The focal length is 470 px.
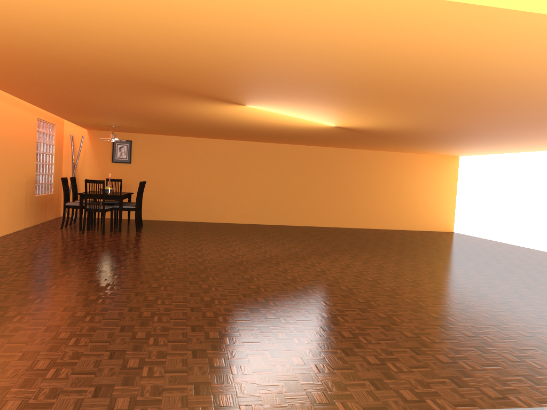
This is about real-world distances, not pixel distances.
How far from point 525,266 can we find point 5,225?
22.8 feet

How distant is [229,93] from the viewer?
4.34 meters

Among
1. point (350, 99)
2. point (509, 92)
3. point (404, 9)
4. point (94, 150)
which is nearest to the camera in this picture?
point (404, 9)

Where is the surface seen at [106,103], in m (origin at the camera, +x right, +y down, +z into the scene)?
(-1.93, -1.17, 5.47)

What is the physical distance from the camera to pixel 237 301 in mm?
3629

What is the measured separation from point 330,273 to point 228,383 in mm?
2939

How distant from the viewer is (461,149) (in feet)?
29.1

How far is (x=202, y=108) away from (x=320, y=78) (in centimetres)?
225

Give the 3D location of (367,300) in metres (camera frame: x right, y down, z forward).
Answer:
(0.78, 0.79, 3.92)

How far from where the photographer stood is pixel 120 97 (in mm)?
4934

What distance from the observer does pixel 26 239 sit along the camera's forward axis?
6110 millimetres

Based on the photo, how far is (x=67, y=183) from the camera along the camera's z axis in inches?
297

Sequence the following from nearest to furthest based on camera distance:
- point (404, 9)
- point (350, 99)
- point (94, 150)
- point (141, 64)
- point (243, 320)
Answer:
point (404, 9) → point (243, 320) → point (141, 64) → point (350, 99) → point (94, 150)

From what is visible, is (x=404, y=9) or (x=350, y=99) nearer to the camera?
(x=404, y=9)

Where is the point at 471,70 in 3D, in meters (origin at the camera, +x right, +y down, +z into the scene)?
(1.25, -0.86, 3.00)

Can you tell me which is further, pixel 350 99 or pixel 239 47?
pixel 350 99

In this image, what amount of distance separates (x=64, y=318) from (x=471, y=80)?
3.13m

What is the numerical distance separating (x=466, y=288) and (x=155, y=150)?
22.1 feet

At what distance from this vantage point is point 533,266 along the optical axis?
6274 millimetres

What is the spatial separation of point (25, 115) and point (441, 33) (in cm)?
643

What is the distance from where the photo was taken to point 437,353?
274 centimetres

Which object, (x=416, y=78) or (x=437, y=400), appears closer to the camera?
(x=437, y=400)

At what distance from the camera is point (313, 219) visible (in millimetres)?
10163
